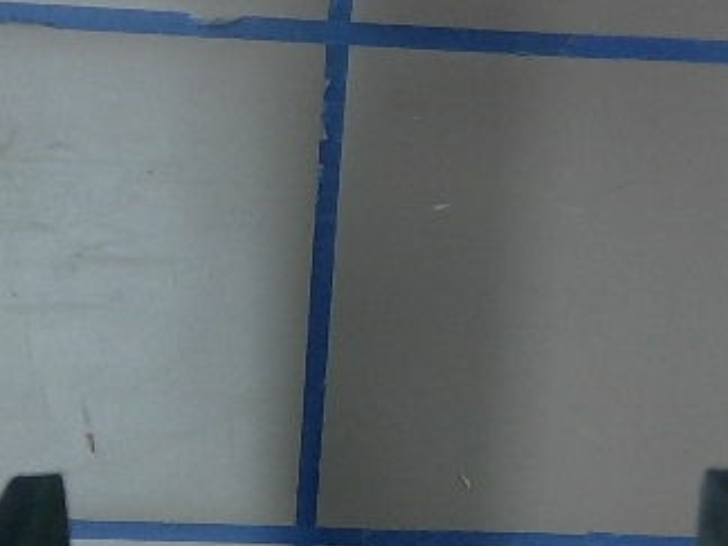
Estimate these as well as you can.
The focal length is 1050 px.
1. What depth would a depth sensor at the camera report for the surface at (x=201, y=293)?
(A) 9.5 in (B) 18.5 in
(B)
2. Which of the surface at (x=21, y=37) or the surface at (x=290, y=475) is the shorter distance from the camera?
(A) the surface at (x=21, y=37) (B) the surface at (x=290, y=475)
(A)
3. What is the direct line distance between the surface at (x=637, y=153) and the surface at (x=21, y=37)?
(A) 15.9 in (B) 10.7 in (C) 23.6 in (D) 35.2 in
(B)
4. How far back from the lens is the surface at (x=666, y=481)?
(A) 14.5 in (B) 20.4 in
(B)
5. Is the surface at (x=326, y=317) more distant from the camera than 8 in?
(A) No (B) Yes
(B)
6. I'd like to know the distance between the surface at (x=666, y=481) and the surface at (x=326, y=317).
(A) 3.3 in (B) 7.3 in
(B)
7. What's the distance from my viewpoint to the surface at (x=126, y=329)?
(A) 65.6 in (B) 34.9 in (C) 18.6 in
(C)
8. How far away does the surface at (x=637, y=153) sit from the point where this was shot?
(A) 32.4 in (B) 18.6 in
(B)
